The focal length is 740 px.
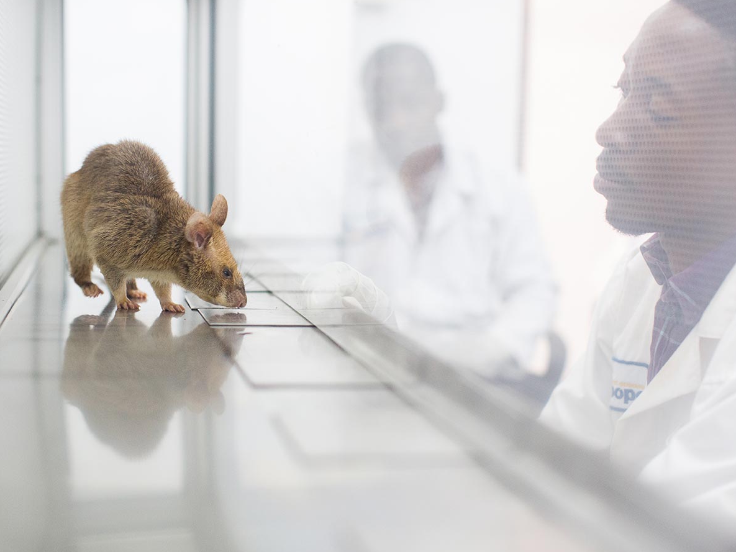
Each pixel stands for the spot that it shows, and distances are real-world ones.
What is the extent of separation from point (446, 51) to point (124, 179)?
4.29ft

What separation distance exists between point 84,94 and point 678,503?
14.7 feet

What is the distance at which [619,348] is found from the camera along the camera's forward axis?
961 millimetres

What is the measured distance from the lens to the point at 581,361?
96 centimetres

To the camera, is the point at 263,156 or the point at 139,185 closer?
the point at 139,185

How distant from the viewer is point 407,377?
145 cm

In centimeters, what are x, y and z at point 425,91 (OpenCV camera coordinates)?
(12, -37, 149)

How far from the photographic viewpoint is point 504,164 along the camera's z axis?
3.49 ft

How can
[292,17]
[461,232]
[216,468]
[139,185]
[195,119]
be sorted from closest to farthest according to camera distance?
1. [216,468]
2. [461,232]
3. [139,185]
4. [292,17]
5. [195,119]

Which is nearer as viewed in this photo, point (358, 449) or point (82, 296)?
point (358, 449)

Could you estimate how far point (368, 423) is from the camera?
1161 millimetres

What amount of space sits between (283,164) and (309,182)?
38cm

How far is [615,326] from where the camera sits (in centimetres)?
94

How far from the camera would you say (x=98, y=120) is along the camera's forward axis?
179 inches

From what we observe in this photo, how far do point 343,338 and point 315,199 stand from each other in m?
0.92

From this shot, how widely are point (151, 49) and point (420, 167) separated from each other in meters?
3.46

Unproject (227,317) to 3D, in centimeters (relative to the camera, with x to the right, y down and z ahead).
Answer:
(-42, 12, 220)

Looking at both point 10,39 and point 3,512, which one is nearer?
point 3,512

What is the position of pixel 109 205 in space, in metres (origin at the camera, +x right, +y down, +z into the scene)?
(-0.78, -0.21, 2.21)

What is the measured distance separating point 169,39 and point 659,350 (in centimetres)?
422

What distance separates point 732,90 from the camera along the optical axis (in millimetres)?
684

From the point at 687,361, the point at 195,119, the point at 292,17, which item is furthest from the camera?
the point at 195,119

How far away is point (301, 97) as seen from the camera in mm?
2877
